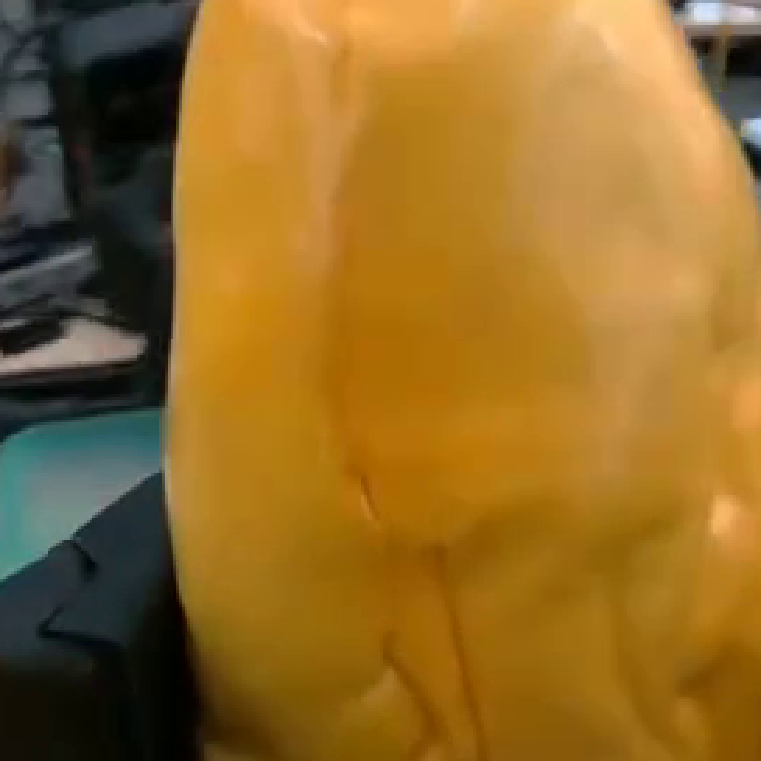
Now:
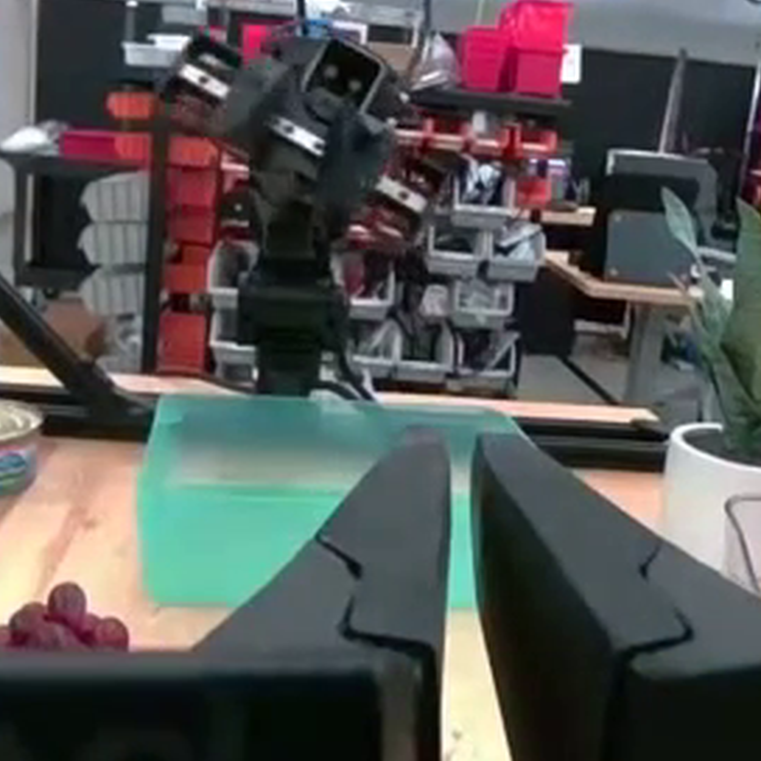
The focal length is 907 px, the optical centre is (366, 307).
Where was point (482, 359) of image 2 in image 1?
hidden
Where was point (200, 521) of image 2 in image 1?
hidden
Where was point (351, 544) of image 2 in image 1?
on the gripper
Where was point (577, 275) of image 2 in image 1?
hidden
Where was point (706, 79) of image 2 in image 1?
out of view
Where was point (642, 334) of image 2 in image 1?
hidden
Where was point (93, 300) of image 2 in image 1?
out of view
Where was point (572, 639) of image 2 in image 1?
on the gripper
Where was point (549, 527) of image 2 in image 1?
on the gripper
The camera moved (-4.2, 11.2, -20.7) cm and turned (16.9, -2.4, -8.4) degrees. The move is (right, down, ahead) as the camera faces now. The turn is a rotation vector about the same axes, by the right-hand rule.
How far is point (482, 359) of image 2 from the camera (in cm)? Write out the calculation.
Same point in image 1: hidden, so can't triangulate
Estimated depth ≈ 237.8 cm
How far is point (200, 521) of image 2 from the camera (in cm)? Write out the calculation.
Same point in image 1: hidden, so can't triangulate
Estimated depth ≈ 48.1 cm
